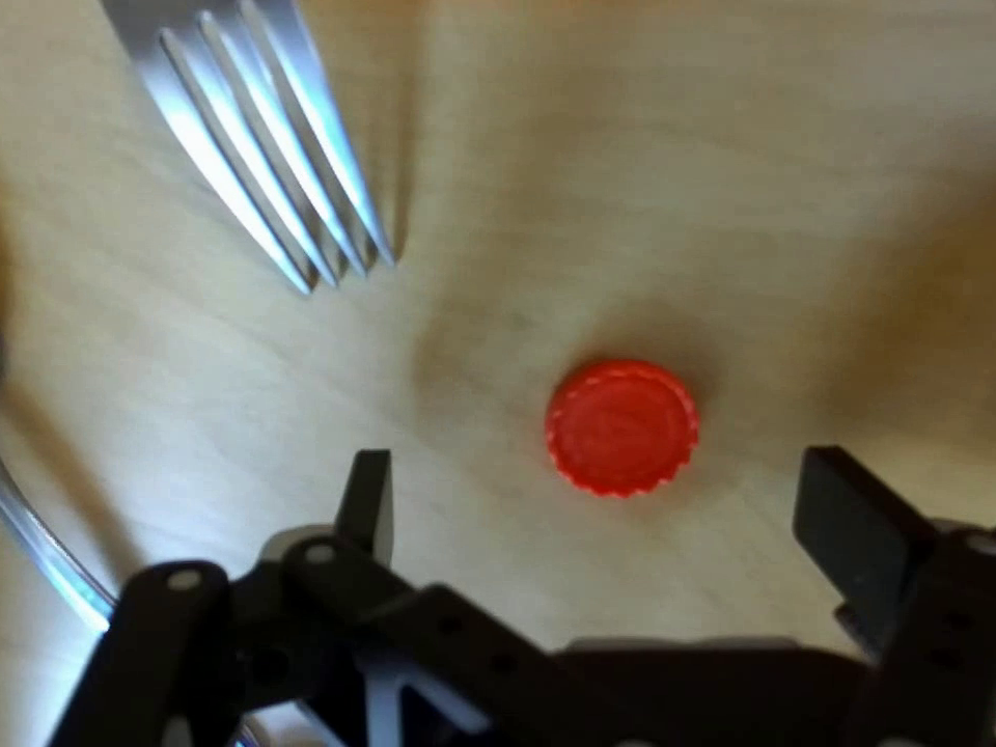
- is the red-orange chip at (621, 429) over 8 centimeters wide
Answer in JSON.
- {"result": false}
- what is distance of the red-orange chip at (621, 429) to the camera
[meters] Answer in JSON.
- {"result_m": 0.163}
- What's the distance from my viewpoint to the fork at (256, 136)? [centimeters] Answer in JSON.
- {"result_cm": 13.2}
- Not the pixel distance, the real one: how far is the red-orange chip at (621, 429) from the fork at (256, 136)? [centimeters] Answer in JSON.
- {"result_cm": 9.3}
